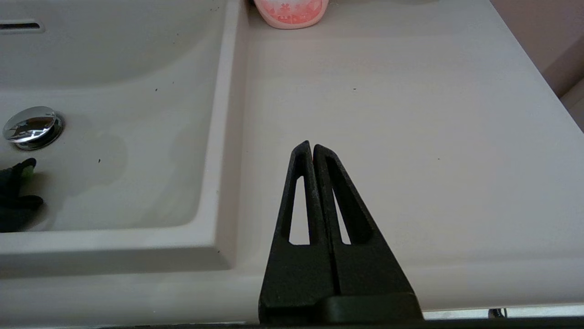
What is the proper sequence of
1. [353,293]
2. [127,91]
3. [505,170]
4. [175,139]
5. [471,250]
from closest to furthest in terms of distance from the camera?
1. [353,293]
2. [471,250]
3. [505,170]
4. [175,139]
5. [127,91]

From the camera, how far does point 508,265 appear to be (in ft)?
0.799

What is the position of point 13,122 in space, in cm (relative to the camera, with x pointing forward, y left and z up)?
(40.1, 38.8, 6.1)

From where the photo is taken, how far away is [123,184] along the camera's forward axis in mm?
345

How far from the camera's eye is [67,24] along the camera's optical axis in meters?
0.385

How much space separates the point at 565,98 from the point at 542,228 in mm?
678

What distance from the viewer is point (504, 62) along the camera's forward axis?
0.365m

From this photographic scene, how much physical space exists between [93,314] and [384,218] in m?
0.266

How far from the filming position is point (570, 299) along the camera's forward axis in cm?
23.0

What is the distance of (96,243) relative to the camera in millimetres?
218

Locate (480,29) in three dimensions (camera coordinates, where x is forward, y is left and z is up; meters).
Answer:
(0.400, -0.259, 0.189)

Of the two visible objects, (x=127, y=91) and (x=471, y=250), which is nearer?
(x=471, y=250)

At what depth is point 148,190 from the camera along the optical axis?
33.2cm

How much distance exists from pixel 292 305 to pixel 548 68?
862 mm

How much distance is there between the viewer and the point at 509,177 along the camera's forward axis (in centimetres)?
28.5

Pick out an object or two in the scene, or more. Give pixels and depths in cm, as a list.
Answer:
- towel [14,201]: 31.9 cm
- counter [388,114]: 33.2 cm
- plug [32,127]: 39.5 cm
- basin [137,114]: 40.4 cm

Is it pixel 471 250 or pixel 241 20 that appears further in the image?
pixel 241 20

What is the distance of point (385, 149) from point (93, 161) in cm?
36.0
